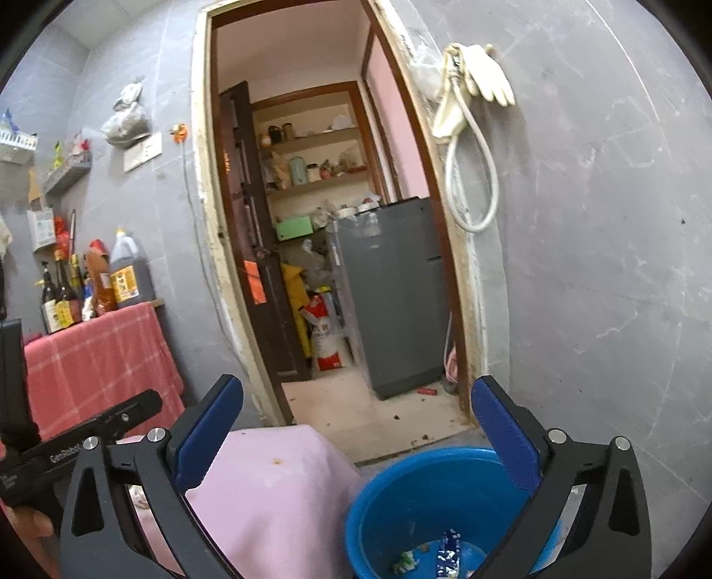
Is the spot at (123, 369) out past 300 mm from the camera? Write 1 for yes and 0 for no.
1
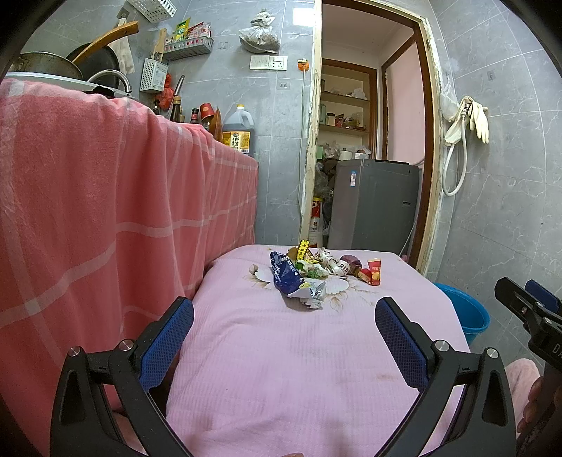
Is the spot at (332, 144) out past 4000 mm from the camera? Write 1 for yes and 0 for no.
0
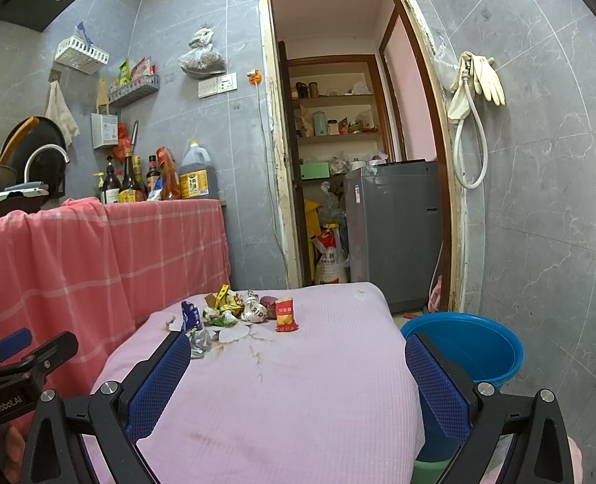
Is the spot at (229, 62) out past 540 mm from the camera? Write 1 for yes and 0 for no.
1
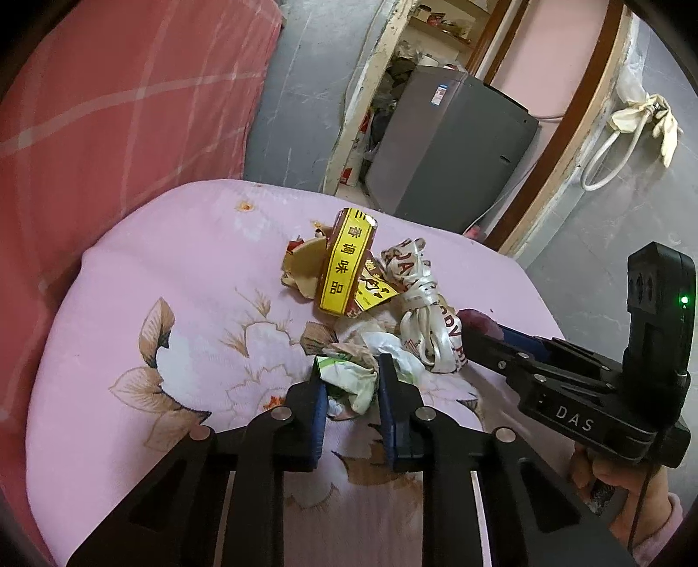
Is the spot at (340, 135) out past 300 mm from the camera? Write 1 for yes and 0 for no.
1
